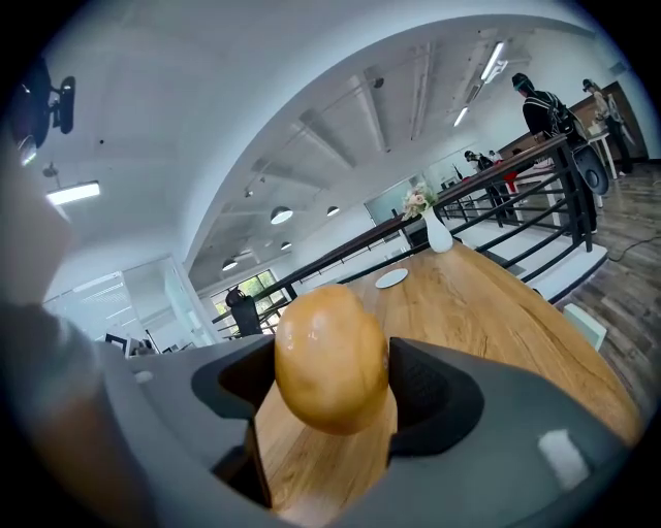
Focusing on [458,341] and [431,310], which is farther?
[431,310]

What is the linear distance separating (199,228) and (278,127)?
171.2 cm

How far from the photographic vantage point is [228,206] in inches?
157.59

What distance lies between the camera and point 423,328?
0.315 meters

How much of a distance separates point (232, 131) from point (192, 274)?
5.701 metres

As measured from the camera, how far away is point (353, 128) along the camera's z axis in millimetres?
3543

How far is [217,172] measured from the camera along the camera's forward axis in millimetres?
1355

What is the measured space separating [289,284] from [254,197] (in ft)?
14.120

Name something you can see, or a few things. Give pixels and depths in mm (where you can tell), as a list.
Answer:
- round golden-brown bun (332, 357)
- plate (391, 277): 678 mm

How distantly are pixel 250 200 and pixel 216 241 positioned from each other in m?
2.236

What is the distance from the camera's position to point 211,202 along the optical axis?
149.7cm

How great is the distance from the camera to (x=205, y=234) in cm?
200.8

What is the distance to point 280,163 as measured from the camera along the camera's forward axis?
3712 mm

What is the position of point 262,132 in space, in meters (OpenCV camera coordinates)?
(-0.599, -1.124, 1.044)

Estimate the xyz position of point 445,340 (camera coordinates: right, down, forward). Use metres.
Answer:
(0.219, 0.151, 0.246)

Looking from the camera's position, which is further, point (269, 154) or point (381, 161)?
point (381, 161)

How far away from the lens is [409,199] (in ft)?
2.034

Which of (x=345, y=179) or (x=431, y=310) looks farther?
(x=345, y=179)
